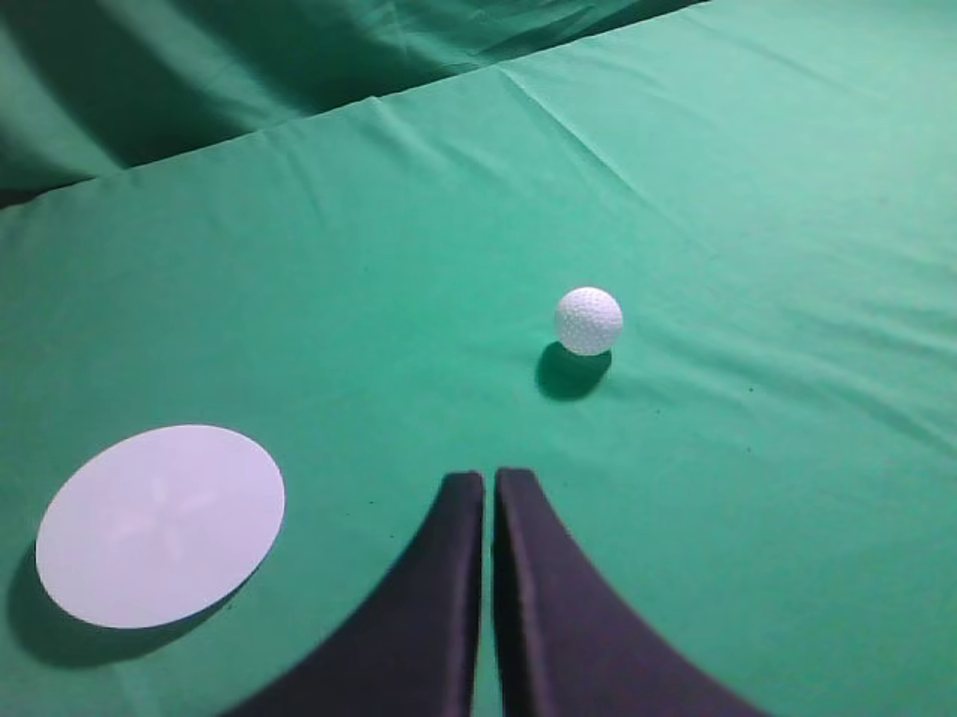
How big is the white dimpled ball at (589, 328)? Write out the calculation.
Actual span ≈ 3.9 cm
Edge pixels: (589, 287), (589, 354)
Span in the image = 354 − 287 = 67 px
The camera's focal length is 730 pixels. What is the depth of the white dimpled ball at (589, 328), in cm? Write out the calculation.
Depth = focal length × actual span ÷ span in the image = 730 × 3.9 ÷ 67 = 42.5 cm
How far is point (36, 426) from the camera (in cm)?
45.0
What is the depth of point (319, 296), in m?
0.515
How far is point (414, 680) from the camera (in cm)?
6.5
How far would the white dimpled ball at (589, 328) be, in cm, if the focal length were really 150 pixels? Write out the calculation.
Depth = focal length × actual span ÷ span in the image = 150 × 3.9 ÷ 67 = 8.7 cm
